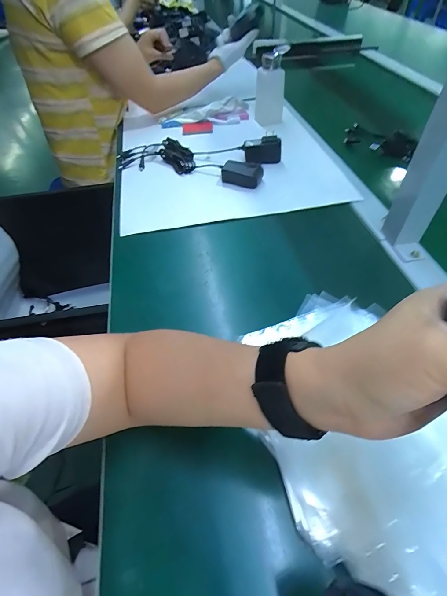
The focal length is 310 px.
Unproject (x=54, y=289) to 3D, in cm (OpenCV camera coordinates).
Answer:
(-51.7, -2.5, 96.2)

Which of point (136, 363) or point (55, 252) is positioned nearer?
point (136, 363)

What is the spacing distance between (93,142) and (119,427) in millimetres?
747

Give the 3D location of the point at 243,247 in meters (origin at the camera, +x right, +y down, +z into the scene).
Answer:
(0.035, -0.090, 0.564)

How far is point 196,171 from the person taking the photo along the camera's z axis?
61.7 cm

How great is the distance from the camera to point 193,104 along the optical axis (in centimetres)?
82.8

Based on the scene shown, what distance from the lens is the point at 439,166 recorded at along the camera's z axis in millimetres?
375

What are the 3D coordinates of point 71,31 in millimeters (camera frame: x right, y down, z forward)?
(-347, -605, 715)

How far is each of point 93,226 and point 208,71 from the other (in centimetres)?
51.3

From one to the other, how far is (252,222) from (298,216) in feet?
0.26

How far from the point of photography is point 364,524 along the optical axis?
25.4cm

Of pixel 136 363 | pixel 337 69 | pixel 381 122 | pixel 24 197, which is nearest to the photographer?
pixel 136 363

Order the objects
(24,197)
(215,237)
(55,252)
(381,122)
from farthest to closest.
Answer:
(381,122) > (55,252) > (24,197) > (215,237)

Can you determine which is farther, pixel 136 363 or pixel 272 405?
pixel 136 363

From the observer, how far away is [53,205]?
773 mm

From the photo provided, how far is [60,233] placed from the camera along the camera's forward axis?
0.84 meters

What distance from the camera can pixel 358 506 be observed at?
0.26 meters

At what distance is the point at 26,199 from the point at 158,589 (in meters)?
0.80

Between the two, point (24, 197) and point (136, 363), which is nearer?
point (136, 363)

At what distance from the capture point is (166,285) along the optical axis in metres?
0.59

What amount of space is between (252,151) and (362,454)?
54.3cm

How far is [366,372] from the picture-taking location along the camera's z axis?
0.15m

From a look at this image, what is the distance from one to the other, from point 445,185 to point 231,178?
33.5 cm
